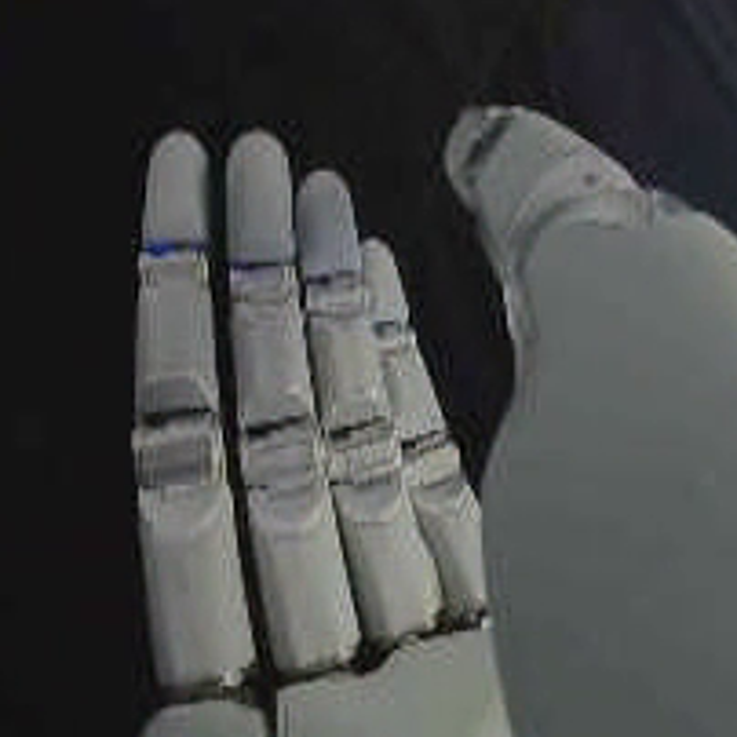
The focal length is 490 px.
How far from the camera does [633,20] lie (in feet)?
2.245

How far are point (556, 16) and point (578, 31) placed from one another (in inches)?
1.73

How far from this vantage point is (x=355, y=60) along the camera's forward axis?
0.579m

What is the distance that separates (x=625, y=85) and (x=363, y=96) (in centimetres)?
45.4

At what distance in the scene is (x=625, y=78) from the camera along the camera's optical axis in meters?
0.684

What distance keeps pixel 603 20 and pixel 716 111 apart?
0.306 metres

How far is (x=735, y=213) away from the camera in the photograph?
755mm

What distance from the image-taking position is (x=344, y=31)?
0.573 m

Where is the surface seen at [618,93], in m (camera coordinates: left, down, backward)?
(-0.391, -0.369, -0.682)

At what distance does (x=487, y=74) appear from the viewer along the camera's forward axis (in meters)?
0.626

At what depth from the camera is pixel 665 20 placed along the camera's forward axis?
702mm

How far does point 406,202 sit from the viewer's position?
0.592 m

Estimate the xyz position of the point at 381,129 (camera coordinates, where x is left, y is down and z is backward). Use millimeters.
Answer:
(-8, -236, -592)

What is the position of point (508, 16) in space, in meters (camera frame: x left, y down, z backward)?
(-0.183, -0.417, -0.630)

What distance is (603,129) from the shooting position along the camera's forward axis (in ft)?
2.219
